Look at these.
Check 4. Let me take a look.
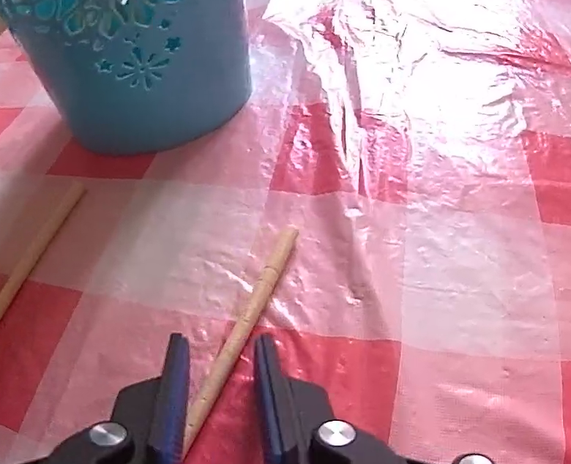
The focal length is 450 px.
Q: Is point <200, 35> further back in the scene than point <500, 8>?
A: nope
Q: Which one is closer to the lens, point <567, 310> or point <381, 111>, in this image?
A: point <567, 310>
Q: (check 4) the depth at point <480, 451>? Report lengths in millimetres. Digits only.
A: 104
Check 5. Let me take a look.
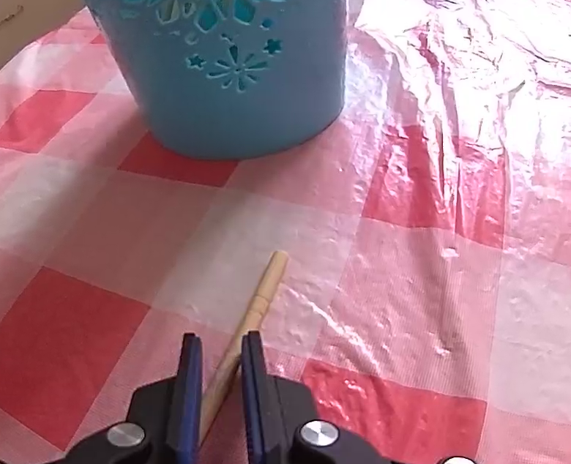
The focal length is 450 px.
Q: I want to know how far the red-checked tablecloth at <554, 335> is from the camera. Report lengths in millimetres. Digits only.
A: 121
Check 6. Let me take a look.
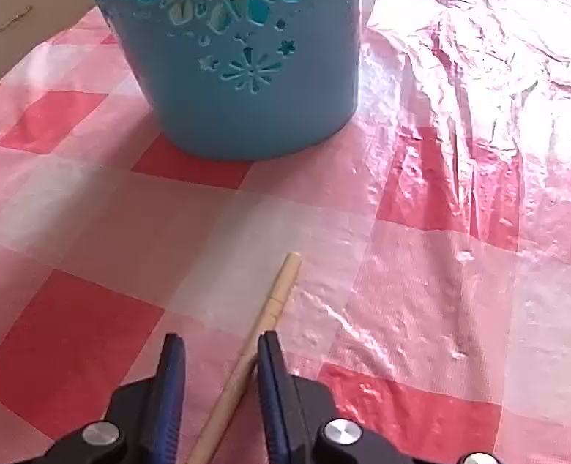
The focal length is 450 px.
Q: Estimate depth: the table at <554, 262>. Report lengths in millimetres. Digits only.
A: 136
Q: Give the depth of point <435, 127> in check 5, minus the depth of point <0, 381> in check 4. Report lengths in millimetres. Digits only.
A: 63
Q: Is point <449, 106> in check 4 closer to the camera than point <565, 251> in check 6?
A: nope
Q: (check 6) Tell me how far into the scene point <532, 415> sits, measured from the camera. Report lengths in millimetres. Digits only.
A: 106
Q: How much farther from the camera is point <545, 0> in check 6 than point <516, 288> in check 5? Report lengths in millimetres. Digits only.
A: 132
